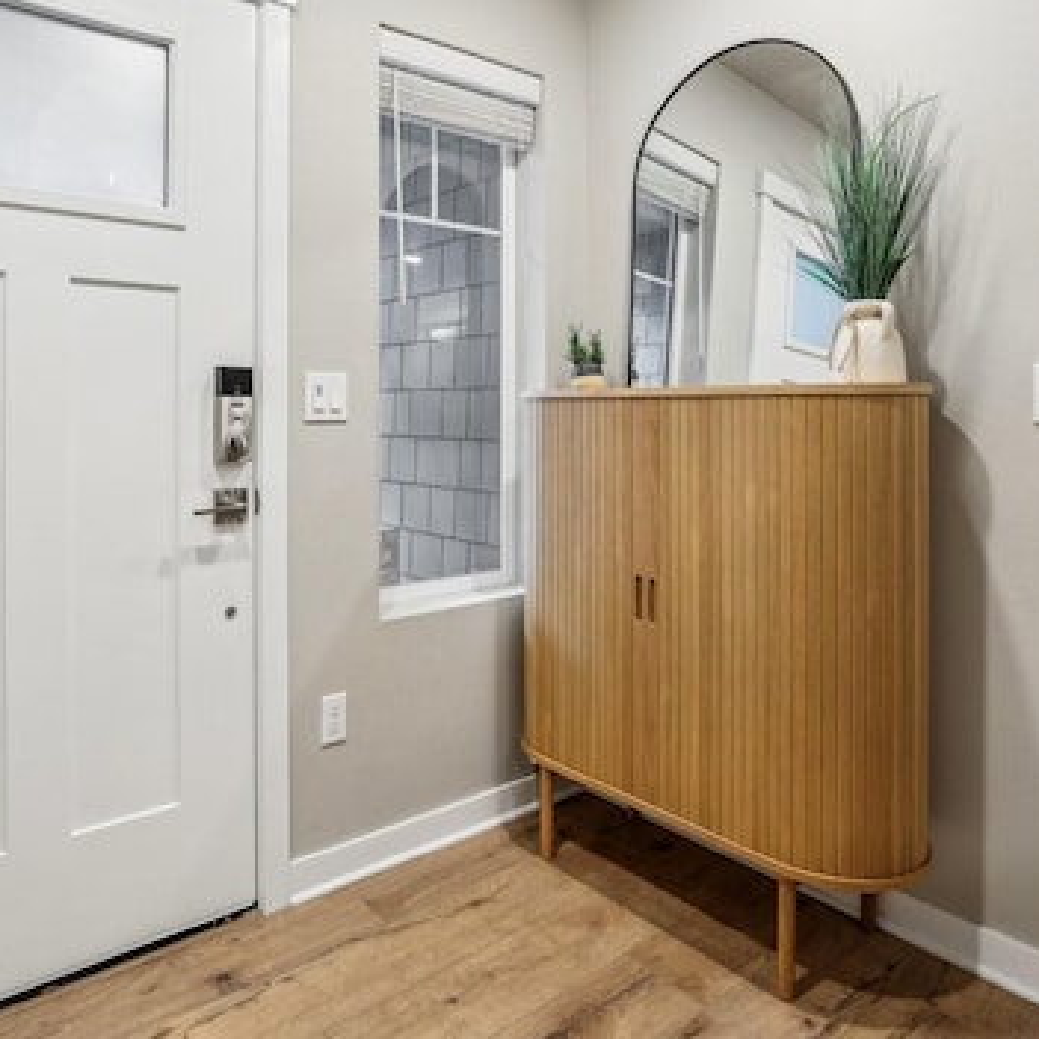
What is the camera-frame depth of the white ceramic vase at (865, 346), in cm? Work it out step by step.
Edges: (871, 299), (870, 383)
True span across the line of sight: about 17.3 cm
Span in pixels = sqrt((871 - 870)^2 + (383 - 299)^2) = 84 px
Focal length: about 830 px
Distance = focal length * true span / span in pixels = 830 * 17.3 / 84 = 170.9 cm
